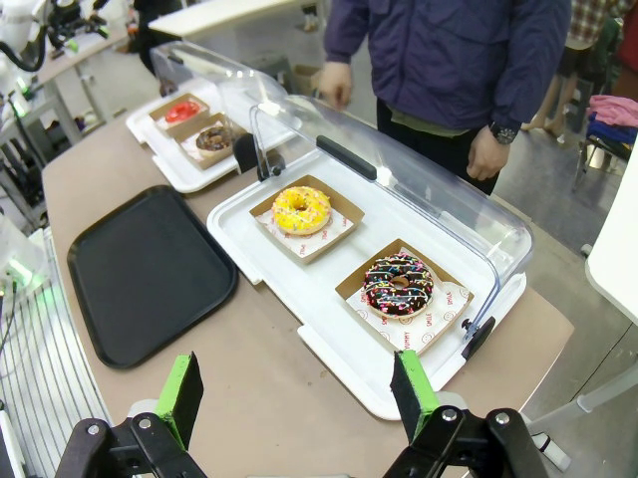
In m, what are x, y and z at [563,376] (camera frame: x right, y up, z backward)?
(0.946, -0.508, -1.109)

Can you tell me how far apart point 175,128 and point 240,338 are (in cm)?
54.4

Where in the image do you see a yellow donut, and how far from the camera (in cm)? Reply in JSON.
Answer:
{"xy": [302, 210], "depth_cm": 57.6}

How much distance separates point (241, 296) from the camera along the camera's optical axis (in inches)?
20.54

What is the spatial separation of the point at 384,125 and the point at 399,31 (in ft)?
1.015

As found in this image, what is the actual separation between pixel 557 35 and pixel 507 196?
4.459 feet

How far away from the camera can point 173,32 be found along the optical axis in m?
1.268

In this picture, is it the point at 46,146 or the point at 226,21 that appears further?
the point at 46,146

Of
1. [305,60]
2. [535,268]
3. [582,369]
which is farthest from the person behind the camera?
[305,60]

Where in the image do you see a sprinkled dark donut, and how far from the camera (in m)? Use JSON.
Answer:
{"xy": [399, 282], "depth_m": 0.459}

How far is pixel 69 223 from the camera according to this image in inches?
26.47

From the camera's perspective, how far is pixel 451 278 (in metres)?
0.473

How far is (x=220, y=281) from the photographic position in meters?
0.540

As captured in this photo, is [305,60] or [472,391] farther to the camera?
[305,60]

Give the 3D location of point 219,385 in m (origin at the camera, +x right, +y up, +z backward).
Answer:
(-0.133, -0.187, -0.446)

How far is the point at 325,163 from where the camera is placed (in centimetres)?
66.2

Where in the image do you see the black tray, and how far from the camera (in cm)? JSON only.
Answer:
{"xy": [146, 269], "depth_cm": 57.1}

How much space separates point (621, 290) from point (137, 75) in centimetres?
329.3

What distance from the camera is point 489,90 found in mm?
611

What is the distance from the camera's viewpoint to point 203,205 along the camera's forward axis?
642 mm
